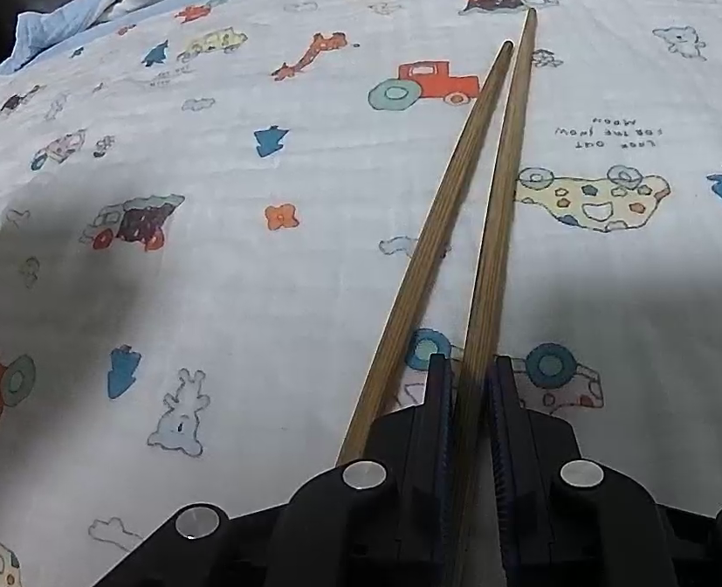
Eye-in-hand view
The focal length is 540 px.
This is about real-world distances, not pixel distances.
- pixel [192, 39] to pixel [201, 127] straight line: 11.2 centimetres
- pixel [201, 127] camera depth: 23.3 centimetres
- distance pixel [500, 243] to pixel [209, 512]: 10.7 centimetres
- pixel [149, 368] → pixel [133, 523] length: 5.0 centimetres
- pixel [396, 493]-pixel [133, 523] closer to camera: pixel [396, 493]
- extra camera distance pixel [149, 368] compared to pixel [209, 512]: 8.6 centimetres
- pixel [500, 243] camera range: 14.8 centimetres
